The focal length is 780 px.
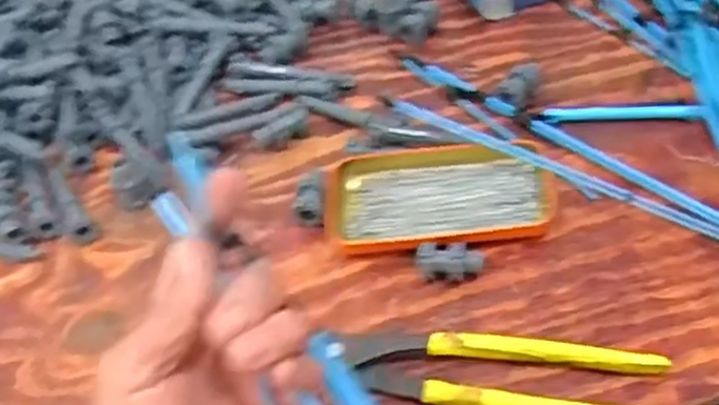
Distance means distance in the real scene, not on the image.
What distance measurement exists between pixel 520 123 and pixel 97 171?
1.018 feet

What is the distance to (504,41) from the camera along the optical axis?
64.1 cm

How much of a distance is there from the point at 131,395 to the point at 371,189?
0.279 m

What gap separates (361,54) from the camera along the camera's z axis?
0.674 meters

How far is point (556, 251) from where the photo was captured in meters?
0.490

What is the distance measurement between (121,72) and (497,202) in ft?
1.046

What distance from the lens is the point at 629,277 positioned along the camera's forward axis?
470mm

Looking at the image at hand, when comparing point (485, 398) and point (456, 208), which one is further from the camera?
point (456, 208)

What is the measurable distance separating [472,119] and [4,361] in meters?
0.355

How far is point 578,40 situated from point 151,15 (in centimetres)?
34.5

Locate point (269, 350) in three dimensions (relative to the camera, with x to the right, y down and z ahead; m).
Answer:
(-0.032, 0.056, 0.298)

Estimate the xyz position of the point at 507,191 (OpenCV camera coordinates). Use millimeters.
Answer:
(104, -7, 532)

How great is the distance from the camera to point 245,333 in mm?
302

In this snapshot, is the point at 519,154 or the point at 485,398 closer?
the point at 485,398

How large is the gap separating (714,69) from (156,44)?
0.435m

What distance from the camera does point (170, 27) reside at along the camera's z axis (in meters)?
0.671

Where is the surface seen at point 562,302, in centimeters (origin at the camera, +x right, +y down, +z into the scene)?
(12.7, 6.2, 46.8)

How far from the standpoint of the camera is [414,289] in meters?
0.487

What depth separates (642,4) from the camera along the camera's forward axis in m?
0.637

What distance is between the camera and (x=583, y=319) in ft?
1.502
